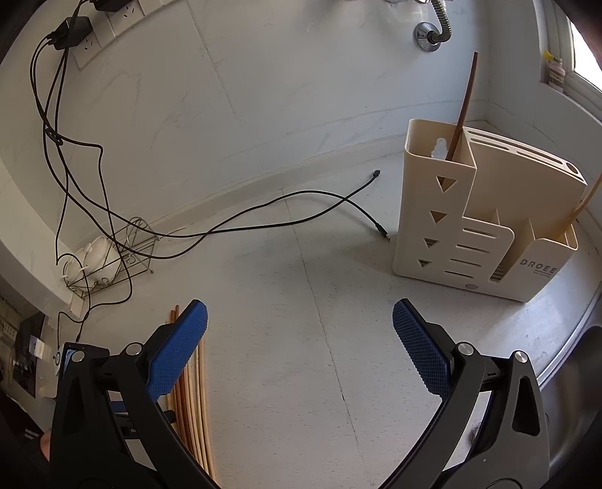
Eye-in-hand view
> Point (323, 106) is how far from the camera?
13.6 inches
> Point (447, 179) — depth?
5.7 inches
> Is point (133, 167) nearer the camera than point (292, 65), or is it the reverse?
point (292, 65)
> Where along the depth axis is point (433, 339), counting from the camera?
2.9 inches
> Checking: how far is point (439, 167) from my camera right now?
5.4 inches
